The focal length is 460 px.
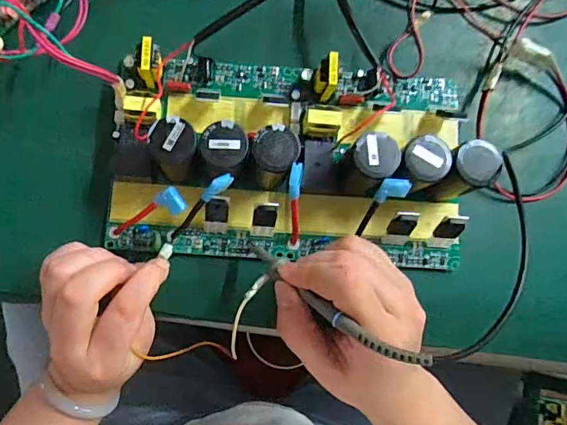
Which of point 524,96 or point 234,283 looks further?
point 524,96

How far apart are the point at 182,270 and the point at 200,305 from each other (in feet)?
0.09

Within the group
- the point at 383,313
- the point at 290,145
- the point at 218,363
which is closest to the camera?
the point at 383,313

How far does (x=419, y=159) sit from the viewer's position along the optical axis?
0.940ft

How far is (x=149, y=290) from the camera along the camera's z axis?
0.26 m

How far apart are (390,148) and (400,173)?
0.02 m

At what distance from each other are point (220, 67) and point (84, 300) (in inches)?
7.41

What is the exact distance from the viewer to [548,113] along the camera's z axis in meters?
0.36

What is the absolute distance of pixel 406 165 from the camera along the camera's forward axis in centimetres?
28.6

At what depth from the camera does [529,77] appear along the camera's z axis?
36.6 cm

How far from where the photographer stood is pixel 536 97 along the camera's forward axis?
0.36 metres

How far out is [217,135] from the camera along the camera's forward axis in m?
0.27

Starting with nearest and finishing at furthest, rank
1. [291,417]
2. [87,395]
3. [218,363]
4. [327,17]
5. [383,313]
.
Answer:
[383,313]
[87,395]
[327,17]
[291,417]
[218,363]

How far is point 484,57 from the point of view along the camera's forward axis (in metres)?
0.37

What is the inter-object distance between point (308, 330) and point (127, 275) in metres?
0.11

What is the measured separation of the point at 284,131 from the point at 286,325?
114mm

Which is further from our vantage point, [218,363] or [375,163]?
[218,363]

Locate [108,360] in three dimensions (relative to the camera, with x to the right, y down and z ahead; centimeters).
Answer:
(-10.0, 8.5, 25.2)

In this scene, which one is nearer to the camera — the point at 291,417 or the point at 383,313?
the point at 383,313

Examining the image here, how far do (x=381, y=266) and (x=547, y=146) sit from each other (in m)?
0.18

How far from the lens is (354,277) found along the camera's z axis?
24.4 centimetres

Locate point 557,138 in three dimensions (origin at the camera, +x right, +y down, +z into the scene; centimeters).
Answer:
(19.9, -5.4, 36.0)

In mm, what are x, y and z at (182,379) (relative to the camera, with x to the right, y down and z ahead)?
(-110, 182, 487)
